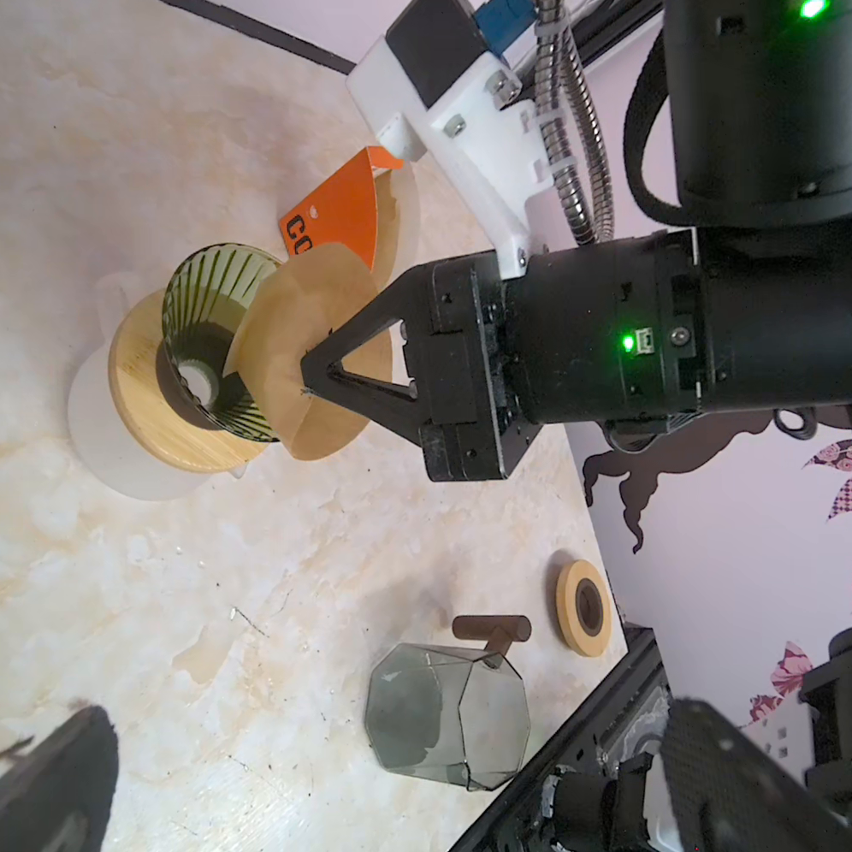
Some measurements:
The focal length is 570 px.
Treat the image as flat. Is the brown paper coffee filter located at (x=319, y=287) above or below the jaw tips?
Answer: Above.
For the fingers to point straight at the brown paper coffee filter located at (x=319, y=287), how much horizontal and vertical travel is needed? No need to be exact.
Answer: Left 1 in, up 1 in.
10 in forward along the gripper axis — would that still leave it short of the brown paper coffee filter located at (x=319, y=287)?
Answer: No.
